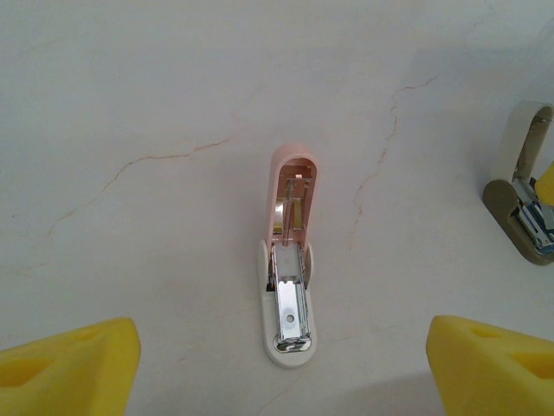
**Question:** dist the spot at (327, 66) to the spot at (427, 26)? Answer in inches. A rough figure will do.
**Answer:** 7

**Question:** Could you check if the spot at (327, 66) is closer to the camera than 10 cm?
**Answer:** no

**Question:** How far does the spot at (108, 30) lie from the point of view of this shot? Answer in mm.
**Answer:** 295

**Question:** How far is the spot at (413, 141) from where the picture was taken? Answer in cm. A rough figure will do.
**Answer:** 28

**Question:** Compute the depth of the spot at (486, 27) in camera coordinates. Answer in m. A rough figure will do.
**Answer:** 0.42

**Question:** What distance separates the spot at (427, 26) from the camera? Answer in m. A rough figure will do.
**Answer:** 0.40

